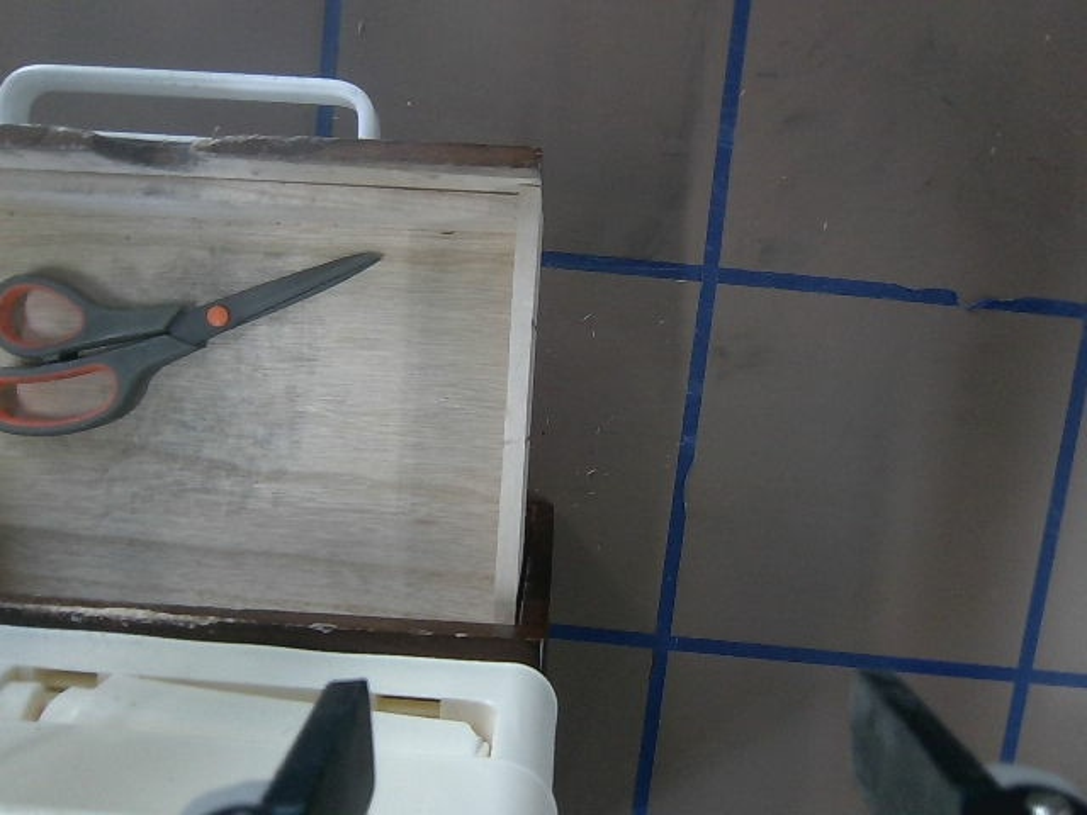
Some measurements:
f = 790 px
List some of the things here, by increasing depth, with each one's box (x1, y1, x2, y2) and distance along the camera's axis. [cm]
white plastic container: [0, 627, 557, 815]; 26.6 cm
wooden box: [0, 126, 540, 632]; 37.8 cm
gray scissors: [0, 253, 380, 436]; 37.9 cm

